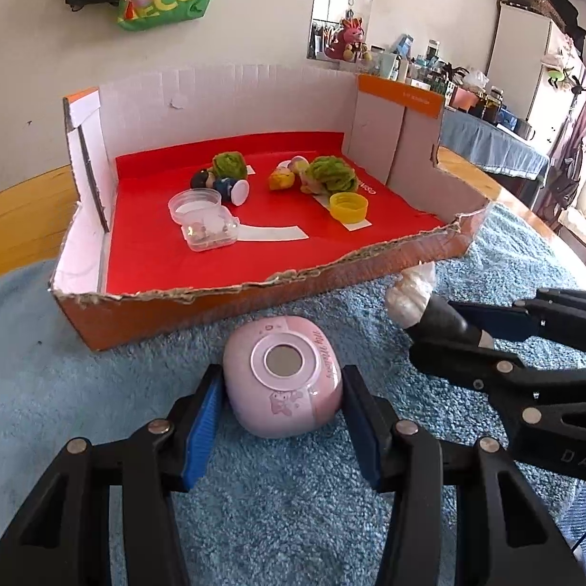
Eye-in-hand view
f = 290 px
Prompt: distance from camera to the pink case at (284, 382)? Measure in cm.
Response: 10.1 cm

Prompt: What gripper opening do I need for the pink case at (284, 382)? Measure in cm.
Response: 4.4 cm

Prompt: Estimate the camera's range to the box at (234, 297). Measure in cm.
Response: 11.4 cm

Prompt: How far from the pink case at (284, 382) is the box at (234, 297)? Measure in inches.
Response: 1.5 in

